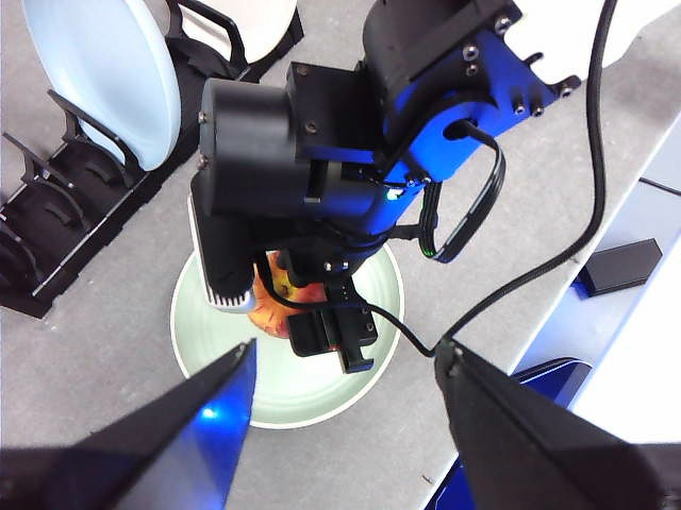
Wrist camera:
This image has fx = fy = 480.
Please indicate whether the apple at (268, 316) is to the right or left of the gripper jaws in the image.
left

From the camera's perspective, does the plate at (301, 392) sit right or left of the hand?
left

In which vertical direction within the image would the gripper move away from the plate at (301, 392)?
up

